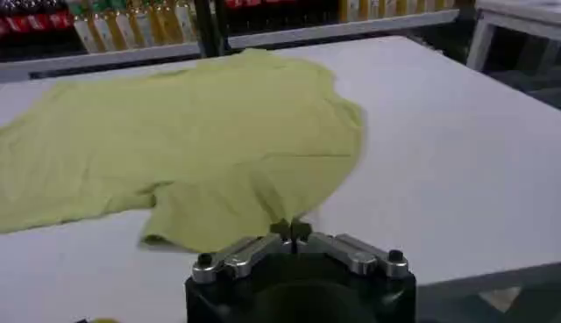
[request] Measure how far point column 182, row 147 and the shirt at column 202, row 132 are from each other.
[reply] 1.6 in
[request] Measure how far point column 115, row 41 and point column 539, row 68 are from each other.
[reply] 98.2 in
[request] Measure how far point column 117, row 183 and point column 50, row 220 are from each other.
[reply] 2.5 in
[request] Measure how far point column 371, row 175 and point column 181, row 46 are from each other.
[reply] 40.2 in
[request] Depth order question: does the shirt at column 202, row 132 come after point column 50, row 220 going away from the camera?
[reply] yes
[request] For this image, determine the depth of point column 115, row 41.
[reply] Point column 115, row 41 sits about 42.0 in away.
